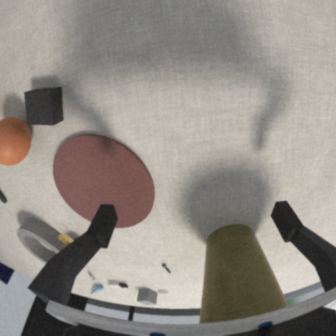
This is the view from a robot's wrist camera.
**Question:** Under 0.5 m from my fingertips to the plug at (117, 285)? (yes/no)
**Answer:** yes

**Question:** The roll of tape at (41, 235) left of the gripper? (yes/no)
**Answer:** yes

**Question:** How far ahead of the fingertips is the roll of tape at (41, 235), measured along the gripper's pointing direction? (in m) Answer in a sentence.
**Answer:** Ignoring sideways offset, the roll of tape at (41, 235) is ahead of the fingertips along the gripper's pointing direction by 0.033 m.

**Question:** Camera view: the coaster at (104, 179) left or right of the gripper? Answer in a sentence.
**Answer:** To center on the coaster at (104, 179), the arm must translate left.

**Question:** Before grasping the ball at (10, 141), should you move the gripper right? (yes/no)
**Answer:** no

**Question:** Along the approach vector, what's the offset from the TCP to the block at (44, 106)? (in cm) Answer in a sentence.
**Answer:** Projected onto the approach axis, the distance from the fingertips to the block at (44, 106) comes to 2.9 cm.

